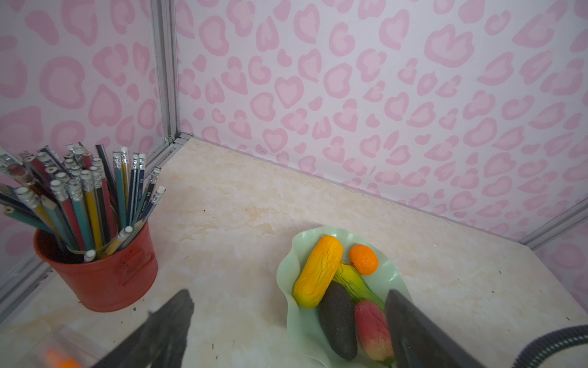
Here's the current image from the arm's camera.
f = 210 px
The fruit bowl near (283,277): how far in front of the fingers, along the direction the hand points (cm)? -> 16.1 centimetres.
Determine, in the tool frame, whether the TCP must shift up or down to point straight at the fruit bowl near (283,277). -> Down.
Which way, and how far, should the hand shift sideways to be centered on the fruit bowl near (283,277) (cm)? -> 0.2 centimetres to the left.
